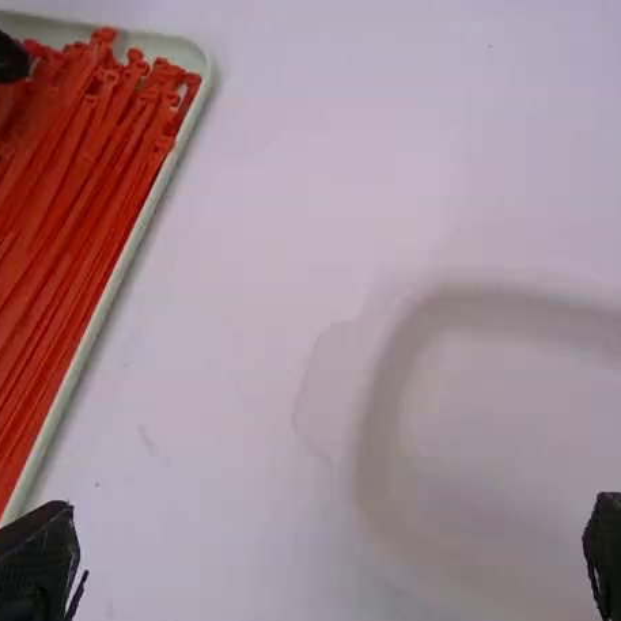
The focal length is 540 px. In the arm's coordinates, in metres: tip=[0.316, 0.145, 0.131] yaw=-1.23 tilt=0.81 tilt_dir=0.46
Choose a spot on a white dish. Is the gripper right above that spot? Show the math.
White dish: at (512, 401)
Spot straight below the gripper: (375, 527)
Gap right in the image: about 0.067 m
Gap up in the image: about 0.058 m
Image right, in the arm's axes = (cos(yaw), sin(yaw)) = (cos(-1.23), sin(-1.23)) = (0.334, -0.942)
Image up, in the arm's axes = (-sin(yaw), cos(yaw)) = (0.942, 0.334)
Move = gap right * image right + gap up * image up = 0.067 * (0.334, -0.942) + 0.058 * (0.942, 0.334) = (0.077, -0.044) m
Goal = tip + move = (0.316, 0.145) + (0.077, -0.044) = (0.393, 0.101) m
Length of the move = sqrt(0.077^2 + (-0.044)^2) = 0.089 m
Lined up (within 0.02 m)? 0.089 >= 0.02, so no
